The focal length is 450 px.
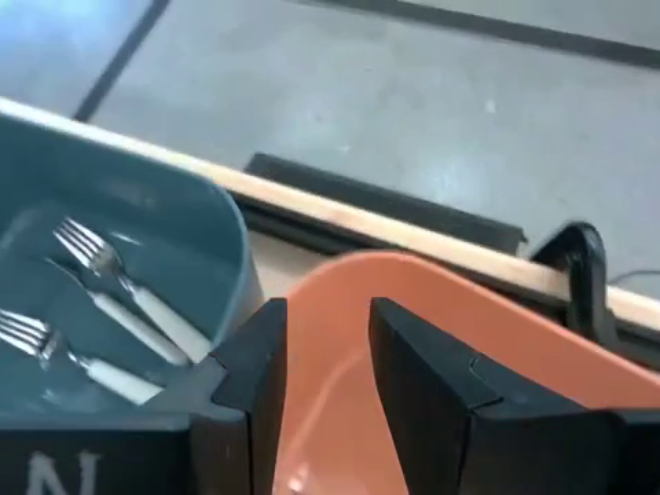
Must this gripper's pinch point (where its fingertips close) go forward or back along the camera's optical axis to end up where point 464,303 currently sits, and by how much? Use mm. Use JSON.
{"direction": "forward", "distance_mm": 90}

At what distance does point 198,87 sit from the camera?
1.50 metres

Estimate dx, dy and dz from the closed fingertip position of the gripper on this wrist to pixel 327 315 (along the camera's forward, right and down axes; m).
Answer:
(0.113, -0.004, 0.015)

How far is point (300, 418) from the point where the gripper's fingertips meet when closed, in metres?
0.19

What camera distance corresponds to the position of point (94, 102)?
60.95 inches

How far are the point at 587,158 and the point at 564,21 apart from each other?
49.9 cm

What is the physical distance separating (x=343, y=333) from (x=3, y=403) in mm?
261

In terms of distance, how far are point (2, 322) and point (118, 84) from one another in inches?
58.15

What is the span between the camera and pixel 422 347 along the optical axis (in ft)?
0.27

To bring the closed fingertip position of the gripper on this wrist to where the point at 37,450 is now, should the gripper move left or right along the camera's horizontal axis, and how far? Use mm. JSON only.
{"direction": "left", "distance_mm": 24}

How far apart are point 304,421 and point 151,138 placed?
1381mm

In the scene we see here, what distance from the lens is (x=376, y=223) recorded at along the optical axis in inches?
12.84

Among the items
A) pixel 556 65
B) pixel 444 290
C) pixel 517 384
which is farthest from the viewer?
pixel 556 65

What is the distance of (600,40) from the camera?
4.544ft

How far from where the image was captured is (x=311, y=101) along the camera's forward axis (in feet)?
4.67

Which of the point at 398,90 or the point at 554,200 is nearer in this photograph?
the point at 554,200

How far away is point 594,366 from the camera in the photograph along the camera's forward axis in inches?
7.34

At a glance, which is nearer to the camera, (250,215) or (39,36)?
(250,215)

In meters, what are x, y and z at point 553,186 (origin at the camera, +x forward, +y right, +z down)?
(1.230, 0.587, -0.162)

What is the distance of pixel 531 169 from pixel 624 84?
38.9 centimetres

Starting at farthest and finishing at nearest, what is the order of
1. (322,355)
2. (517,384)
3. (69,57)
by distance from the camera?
(69,57), (322,355), (517,384)

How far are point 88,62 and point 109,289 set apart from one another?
65.14 inches

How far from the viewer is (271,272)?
331 mm

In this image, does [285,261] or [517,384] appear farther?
[285,261]

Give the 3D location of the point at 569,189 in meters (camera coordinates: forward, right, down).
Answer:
(1.224, 0.627, -0.153)

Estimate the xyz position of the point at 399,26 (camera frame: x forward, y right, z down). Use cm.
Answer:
(149.9, 22.7, -72.8)

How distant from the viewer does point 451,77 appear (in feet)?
4.60
